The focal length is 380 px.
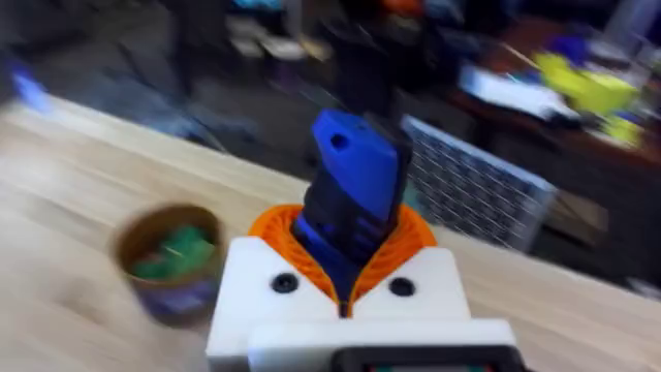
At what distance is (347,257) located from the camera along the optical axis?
0.168 metres

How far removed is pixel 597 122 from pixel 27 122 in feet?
5.447

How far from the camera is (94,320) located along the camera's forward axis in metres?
0.504

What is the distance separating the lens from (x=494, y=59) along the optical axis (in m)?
1.779

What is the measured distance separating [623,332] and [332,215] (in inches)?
24.15

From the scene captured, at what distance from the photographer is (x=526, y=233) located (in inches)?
58.99

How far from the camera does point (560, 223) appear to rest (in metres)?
2.014

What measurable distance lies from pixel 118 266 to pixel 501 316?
0.527 metres

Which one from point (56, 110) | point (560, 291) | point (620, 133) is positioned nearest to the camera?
point (560, 291)

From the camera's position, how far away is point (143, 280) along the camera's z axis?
0.443 meters

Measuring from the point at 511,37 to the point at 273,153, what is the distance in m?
1.516

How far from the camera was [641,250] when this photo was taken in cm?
198.7

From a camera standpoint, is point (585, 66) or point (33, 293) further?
point (585, 66)

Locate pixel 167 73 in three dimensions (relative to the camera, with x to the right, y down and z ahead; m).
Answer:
(-0.818, -0.523, 1.848)

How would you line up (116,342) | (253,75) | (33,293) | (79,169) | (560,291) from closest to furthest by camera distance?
(116,342)
(33,293)
(560,291)
(79,169)
(253,75)

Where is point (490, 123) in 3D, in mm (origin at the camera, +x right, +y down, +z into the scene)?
(570, -210, 1390)

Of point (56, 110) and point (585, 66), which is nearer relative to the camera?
point (56, 110)

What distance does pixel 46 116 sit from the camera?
89.2cm

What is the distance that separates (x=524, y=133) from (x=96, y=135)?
1.295 meters

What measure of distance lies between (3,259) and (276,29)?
114.11 inches

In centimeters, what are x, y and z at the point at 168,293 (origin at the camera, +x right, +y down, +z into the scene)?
(-20.0, 13.7, 45.5)

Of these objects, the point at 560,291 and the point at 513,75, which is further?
the point at 513,75

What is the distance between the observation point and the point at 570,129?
49.26 inches
